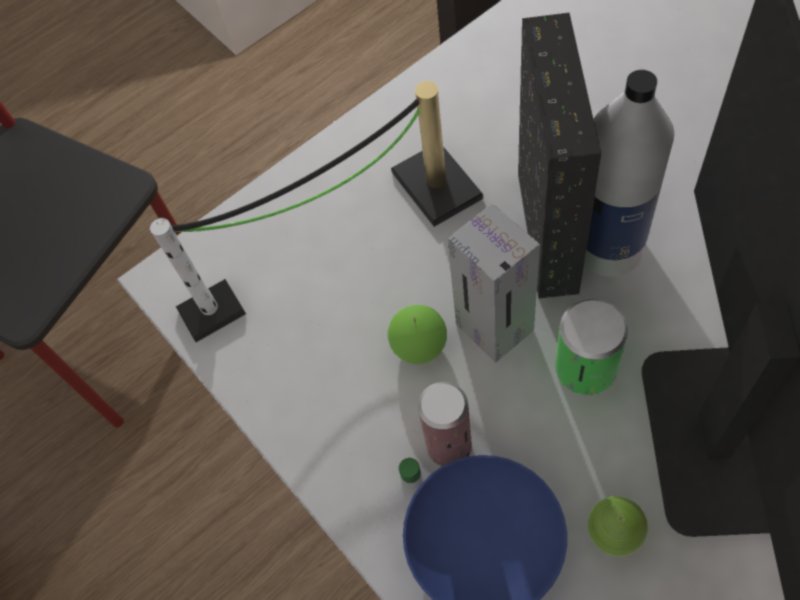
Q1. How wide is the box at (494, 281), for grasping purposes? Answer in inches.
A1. 3.9

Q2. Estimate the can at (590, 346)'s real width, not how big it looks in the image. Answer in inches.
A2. 2.7

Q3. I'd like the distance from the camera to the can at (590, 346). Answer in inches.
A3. 38.3

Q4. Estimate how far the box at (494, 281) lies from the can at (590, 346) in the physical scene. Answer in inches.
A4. 5.6

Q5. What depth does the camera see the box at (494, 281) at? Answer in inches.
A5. 36.1

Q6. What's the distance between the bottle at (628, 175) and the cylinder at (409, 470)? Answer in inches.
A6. 16.0

